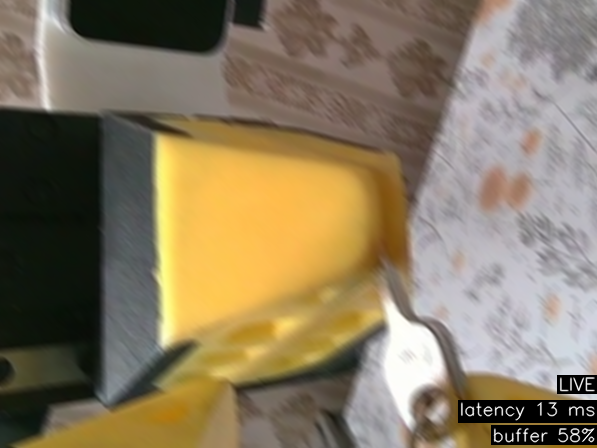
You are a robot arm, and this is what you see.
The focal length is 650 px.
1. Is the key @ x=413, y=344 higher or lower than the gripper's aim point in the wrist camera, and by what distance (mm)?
Go 10 mm up.
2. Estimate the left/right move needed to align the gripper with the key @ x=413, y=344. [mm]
Just about 9 mm to the right.
